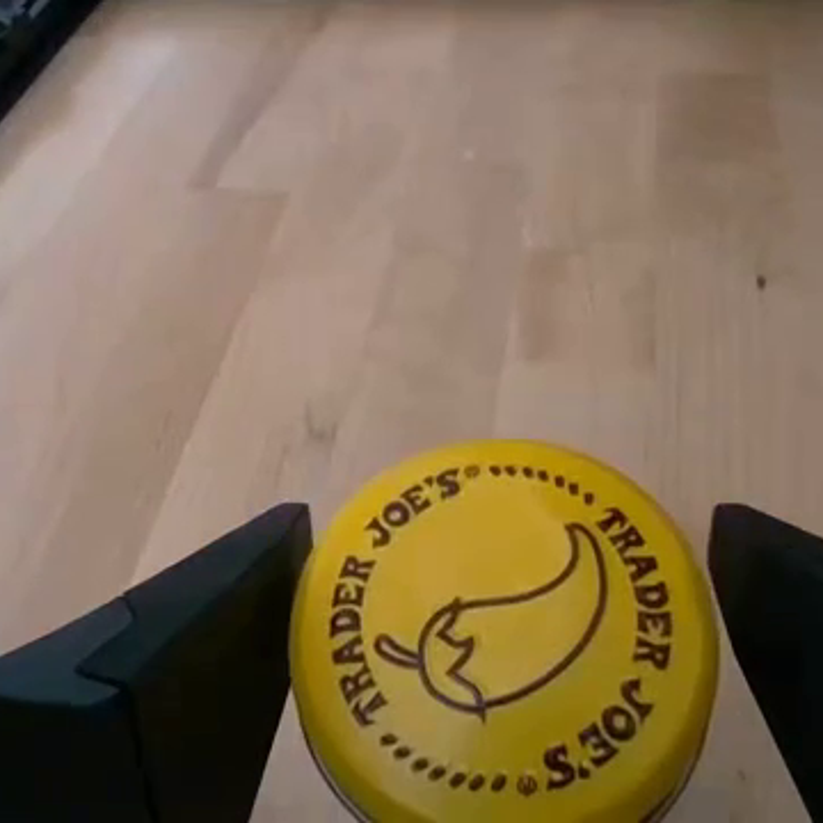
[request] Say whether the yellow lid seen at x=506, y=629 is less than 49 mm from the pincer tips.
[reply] Yes
